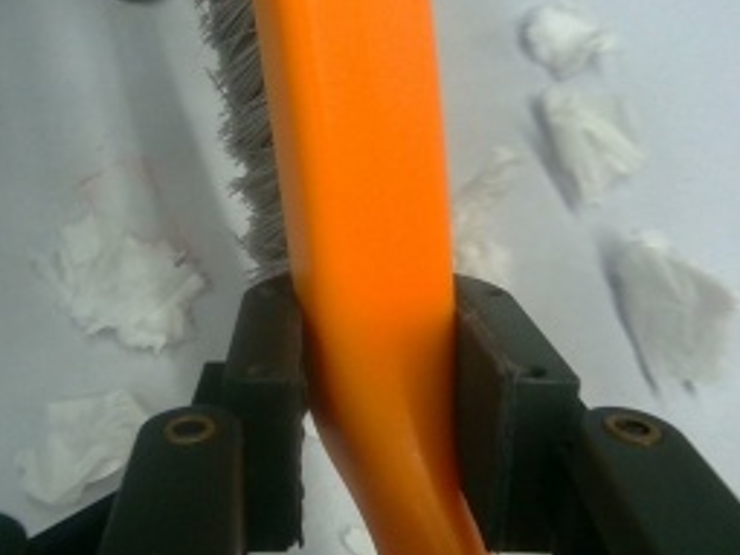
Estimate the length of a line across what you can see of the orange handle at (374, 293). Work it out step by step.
Real size: about 2.2 cm
Edges: (303, 304), (450, 282)
Apparent size = sqrt((450 - 303)^2 + (304 - 282)^2) = 149 px
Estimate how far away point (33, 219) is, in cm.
21.5
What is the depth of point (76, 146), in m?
0.224
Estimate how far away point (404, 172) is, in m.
0.088
